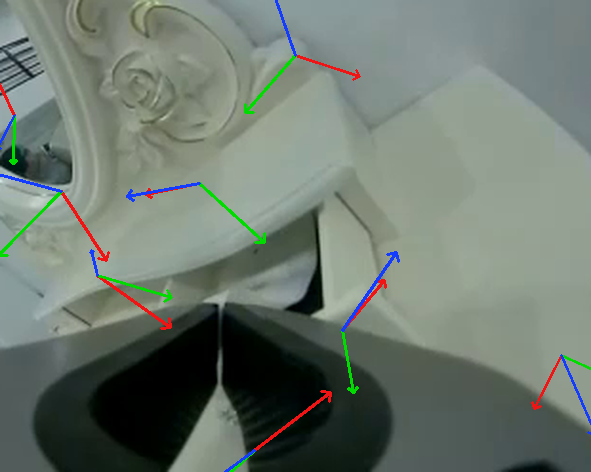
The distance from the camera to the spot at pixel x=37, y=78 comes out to 269 cm.
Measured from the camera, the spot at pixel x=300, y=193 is 14 cm away.
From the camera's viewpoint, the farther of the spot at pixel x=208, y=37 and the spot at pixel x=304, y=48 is the spot at pixel x=304, y=48.
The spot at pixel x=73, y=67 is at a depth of 18 cm.
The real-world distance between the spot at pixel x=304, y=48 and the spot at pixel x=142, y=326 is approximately 23 cm.
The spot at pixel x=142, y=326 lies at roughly 9 cm from the camera.
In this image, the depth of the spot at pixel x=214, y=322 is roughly 11 cm.
